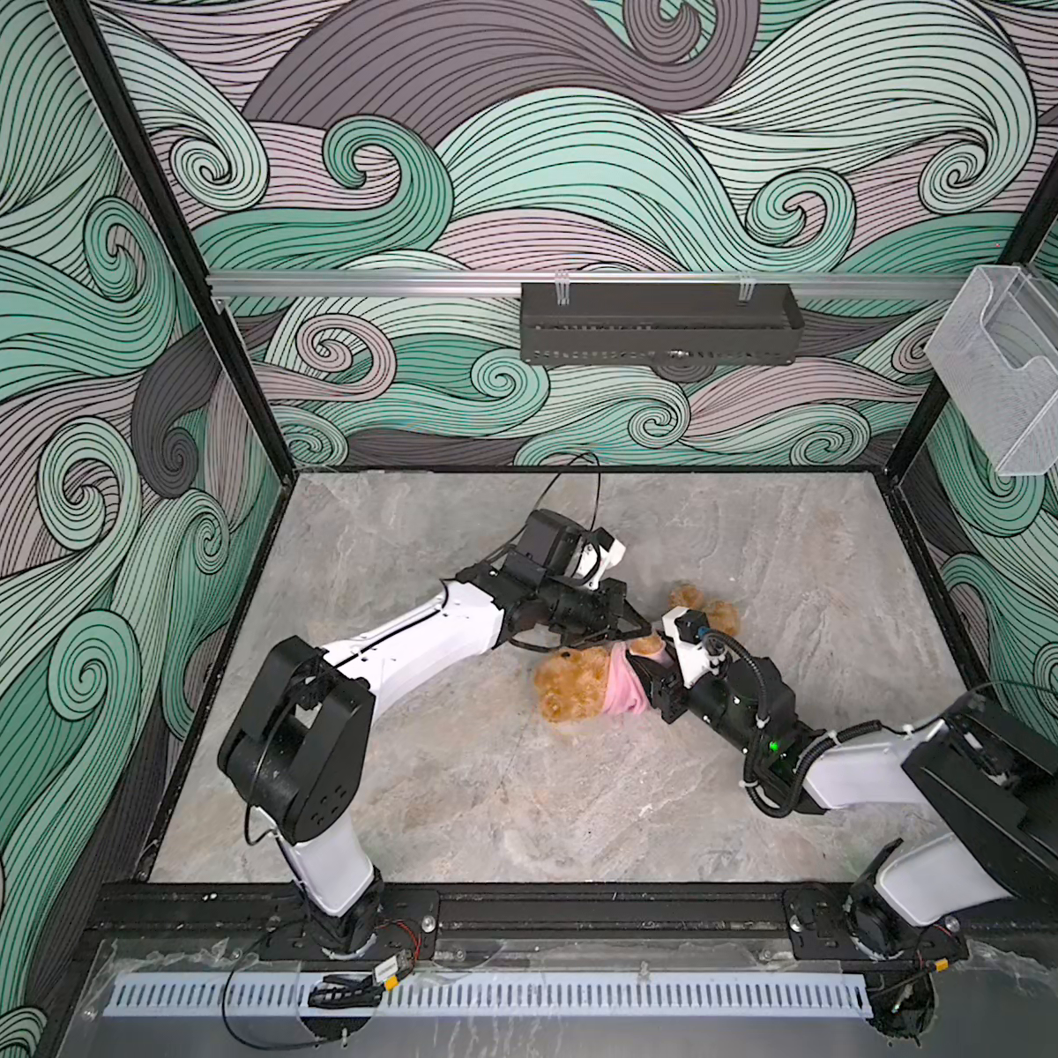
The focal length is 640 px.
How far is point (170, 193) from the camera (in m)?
0.87
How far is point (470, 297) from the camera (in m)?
1.01
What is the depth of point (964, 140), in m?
0.83
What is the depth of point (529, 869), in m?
0.79
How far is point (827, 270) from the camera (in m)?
0.97
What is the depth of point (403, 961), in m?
0.71
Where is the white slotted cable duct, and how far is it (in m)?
(842, 994), 0.708 m
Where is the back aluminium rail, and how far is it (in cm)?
(221, 286), 96.3 cm
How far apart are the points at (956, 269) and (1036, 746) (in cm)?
77.3
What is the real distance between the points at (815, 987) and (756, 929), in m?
0.08
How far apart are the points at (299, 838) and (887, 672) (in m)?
0.84
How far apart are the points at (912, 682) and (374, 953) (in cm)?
80.6
